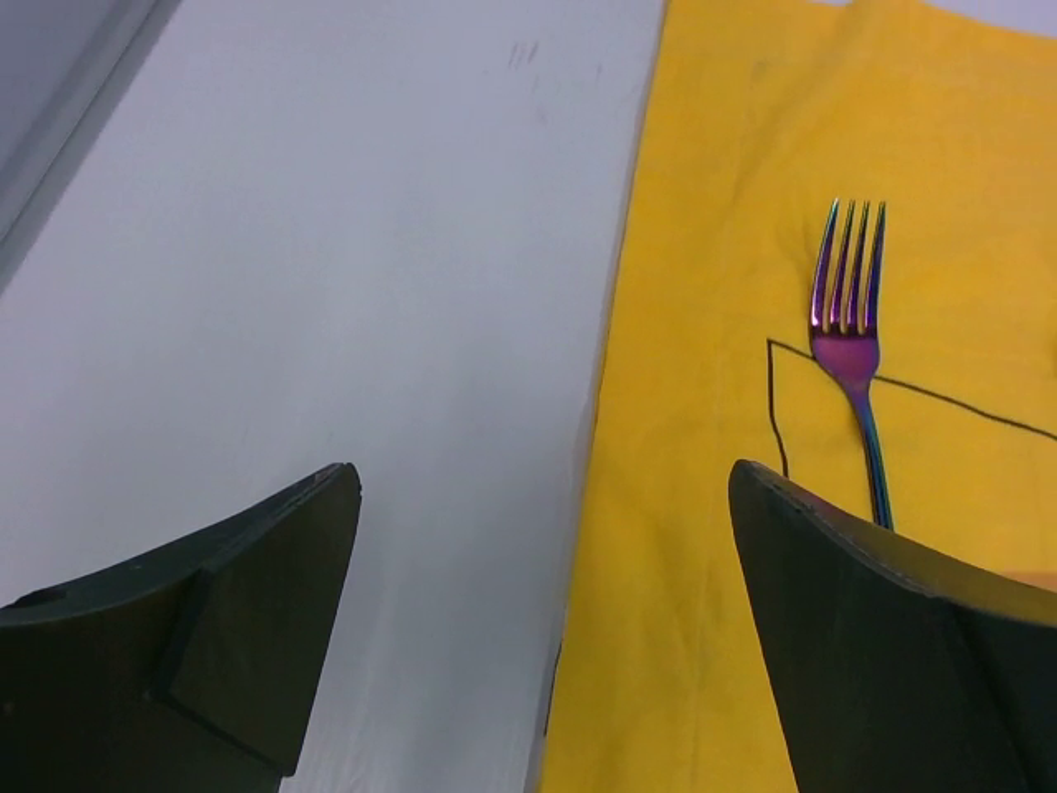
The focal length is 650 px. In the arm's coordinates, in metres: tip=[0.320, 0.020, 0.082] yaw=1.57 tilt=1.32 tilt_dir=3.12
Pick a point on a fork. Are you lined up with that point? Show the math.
Fork: at (854, 341)
Where the gripper would land if lowered straight down: (528, 546)
Gap right in the image ≈ 0.122 m
Gap up in the image ≈ 0.077 m
Image right, in the arm's axes = (cos(yaw), sin(yaw)) = (cos(1.57), sin(1.57)) = (0.001, 1.000)
Image up, in the arm's axes = (-sin(yaw), cos(yaw)) = (-1.000, 0.001)
Move = gap right × image right + gap up × image up = 0.122 × (0.001, 1.000) + 0.077 × (-1.000, 0.001) = (-0.077, 0.122) m
Goal = tip + move = (0.320, 0.020) + (-0.077, 0.122) = (0.243, 0.142) m
Distance to move = √((-0.077)² + 0.122²) = 0.144 m
Lined up (within 0.02 m)? 0.144 ≥ 0.02, so no
